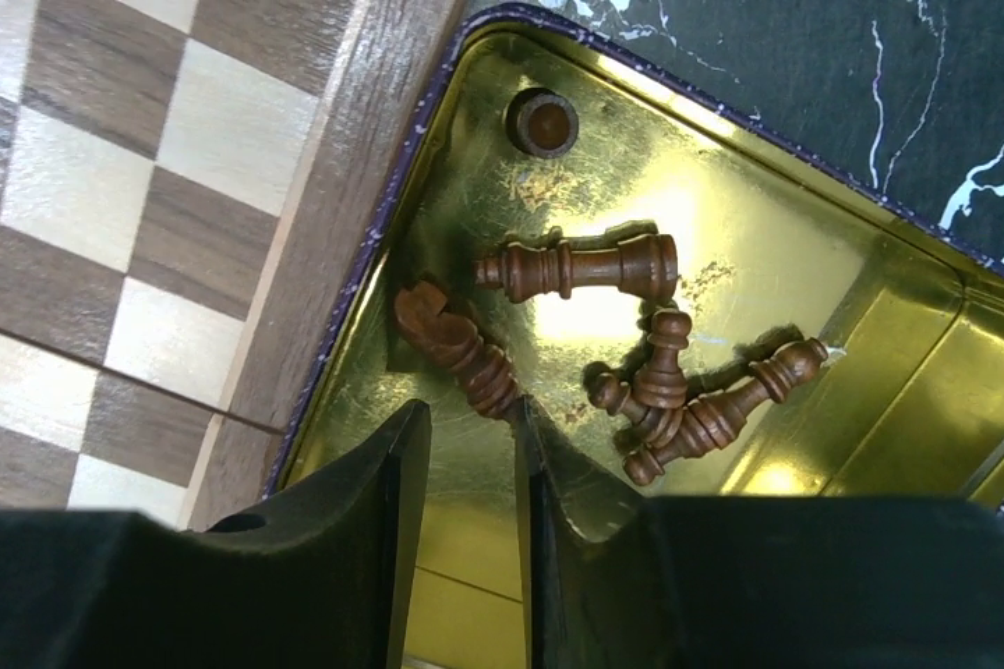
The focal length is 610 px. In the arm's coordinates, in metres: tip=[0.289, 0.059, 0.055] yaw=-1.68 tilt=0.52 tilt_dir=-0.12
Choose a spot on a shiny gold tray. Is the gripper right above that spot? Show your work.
Shiny gold tray: at (953, 396)
Going straight down, the gripper lands at: (470, 374)
Error right in the image ≈ 0.141 m
Error up in the image ≈ -0.009 m
Image right, in the arm's axes = (cos(yaw), sin(yaw)) = (cos(-1.68), sin(-1.68)) = (-0.109, -0.994)
Image up, in the arm's axes = (-sin(yaw), cos(yaw)) = (0.994, -0.109)
Move = error right * image right + error up * image up = 0.141 * (-0.109, -0.994) + (-0.009) * (0.994, -0.109) = (-0.024, -0.139) m
New position = tip + move = (0.289, 0.059) + (-0.024, -0.139) = (0.265, -0.080) m
Distance to move = sqrt((-0.024)^2 + (-0.139)^2) = 0.141 m
Lined up (within 0.02 m)? 0.141 >= 0.02, so no
